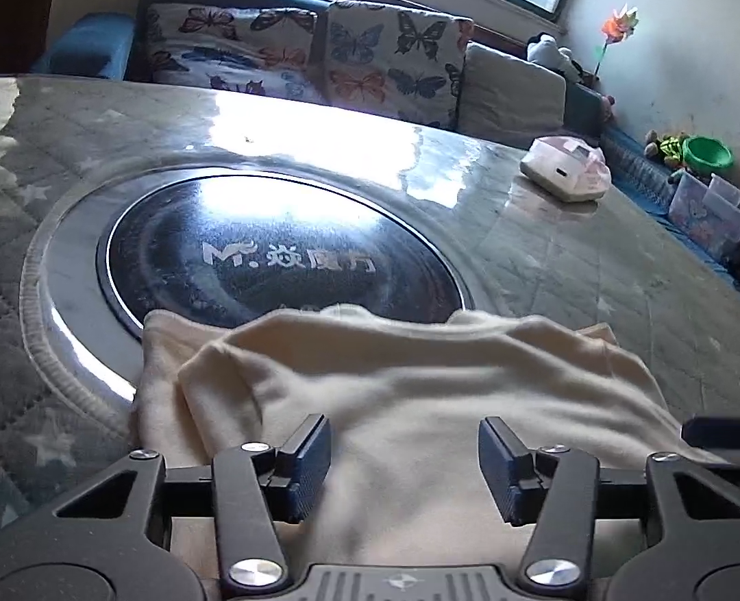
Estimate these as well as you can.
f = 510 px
The pink-and-white tissue pack at (567, 161) or the spot at (621, 116): which one is farther away from the camera?
The more distant is the spot at (621, 116).

What is the distance between the camera and the spot at (558, 72) in cm?
About 224.2 cm from the camera.

What's the difference between how far the cream garment at (437, 390) is and how far the spot at (183, 486) is from the camera in cm?
The gap is 13.3 cm.

Distance between the cream garment at (437, 390) and the pink-and-white tissue pack at (567, 161) please
Answer in cm.
My estimate is 45.9 cm.

I'd like to know the distance between the spot at (262, 213) and the spot at (263, 327). Answer in cm.
Roughly 15.1 cm.

Give me the range from the camera to the spot at (262, 213). Answer in cm.
About 34.4 cm from the camera.

